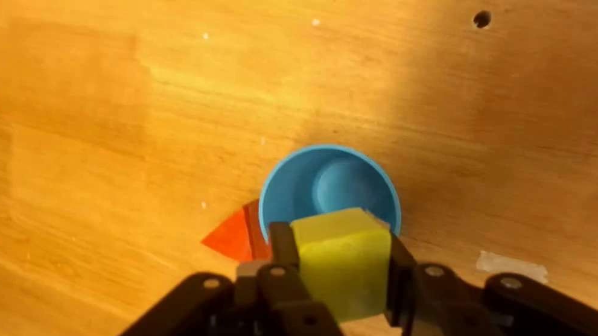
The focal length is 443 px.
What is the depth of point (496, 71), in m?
0.271
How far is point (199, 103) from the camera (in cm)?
35.9
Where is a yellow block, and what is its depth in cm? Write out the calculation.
Position in the image: (344, 272)
Edge pixels: (337, 211), (356, 319)
Apparent span = sqrt((356 - 337)^2 + (319 - 211)^2) = 110 px
Real span: about 3.9 cm
Distance from the camera = focal length * real span / apparent span = 443 * 3.9 / 110 = 15.7 cm
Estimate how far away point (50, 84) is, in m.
0.418
